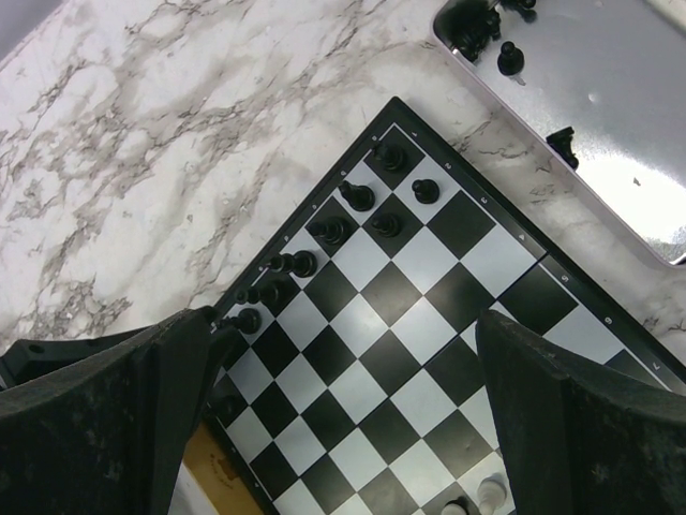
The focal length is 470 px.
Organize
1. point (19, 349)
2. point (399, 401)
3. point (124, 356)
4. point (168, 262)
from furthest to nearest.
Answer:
point (168, 262)
point (399, 401)
point (19, 349)
point (124, 356)

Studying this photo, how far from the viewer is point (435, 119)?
0.312 metres

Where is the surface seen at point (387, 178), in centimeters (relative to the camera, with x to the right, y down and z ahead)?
(3.0, -5.2, 30.9)

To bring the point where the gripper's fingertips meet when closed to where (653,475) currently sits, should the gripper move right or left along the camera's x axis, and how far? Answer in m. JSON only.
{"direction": "right", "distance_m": 0.042}

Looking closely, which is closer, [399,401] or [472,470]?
[472,470]

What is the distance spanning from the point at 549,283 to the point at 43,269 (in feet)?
1.624

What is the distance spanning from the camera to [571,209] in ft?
0.897

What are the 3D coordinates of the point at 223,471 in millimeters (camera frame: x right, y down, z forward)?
(-90, 162, 352)

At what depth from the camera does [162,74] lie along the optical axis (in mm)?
429

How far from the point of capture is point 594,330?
0.827 feet

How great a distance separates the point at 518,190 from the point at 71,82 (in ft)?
1.512

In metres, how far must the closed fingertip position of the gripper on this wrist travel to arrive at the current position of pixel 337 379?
0.183

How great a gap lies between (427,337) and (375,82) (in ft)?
0.600

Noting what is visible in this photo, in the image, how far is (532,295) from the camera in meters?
0.267

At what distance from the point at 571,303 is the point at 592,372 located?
0.612 ft

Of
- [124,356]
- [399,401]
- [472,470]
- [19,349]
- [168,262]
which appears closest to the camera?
[124,356]

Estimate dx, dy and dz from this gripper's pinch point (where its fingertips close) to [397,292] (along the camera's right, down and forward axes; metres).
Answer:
(0.036, 0.003, 0.154)

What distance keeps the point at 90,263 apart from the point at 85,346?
209 millimetres

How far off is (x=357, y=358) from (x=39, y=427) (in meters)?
0.252

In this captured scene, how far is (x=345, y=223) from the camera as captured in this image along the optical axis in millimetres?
321

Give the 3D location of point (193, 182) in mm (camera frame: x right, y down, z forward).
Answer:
(-129, -65, 407)

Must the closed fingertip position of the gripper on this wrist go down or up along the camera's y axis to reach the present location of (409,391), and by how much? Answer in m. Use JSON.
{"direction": "down", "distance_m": 0.066}

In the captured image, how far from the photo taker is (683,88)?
9.73 inches

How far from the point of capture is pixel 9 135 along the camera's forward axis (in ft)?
1.750

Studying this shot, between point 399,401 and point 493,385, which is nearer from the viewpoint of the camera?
point 493,385

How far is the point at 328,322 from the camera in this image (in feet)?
1.066

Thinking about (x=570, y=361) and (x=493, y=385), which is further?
(x=493, y=385)
